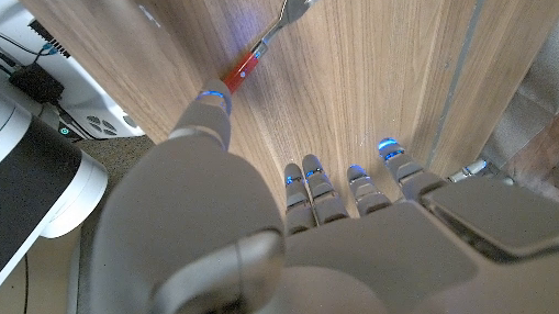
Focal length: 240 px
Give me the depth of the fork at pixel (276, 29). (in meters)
0.240m.
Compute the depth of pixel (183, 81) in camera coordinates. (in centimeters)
23.2cm.
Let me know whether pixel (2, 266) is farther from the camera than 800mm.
Nope.
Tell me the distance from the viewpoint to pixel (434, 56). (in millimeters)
387mm.
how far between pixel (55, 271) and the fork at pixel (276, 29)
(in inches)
52.6in.
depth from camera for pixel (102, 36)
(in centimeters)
18.3cm.
